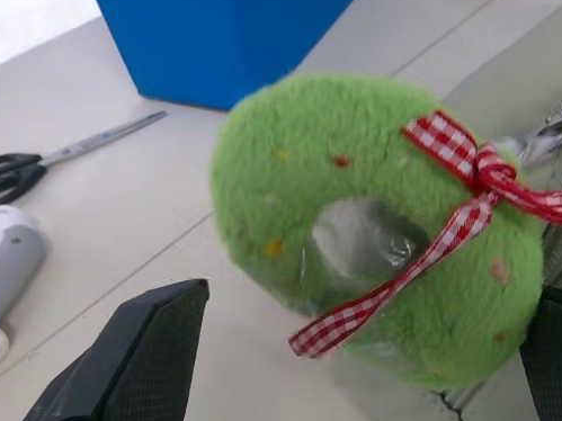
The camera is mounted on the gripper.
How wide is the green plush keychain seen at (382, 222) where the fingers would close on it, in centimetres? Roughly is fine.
Roughly 7 cm.
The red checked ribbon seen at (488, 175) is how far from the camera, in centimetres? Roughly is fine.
Roughly 7 cm.
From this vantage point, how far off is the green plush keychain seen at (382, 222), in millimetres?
Roughly 81 mm.
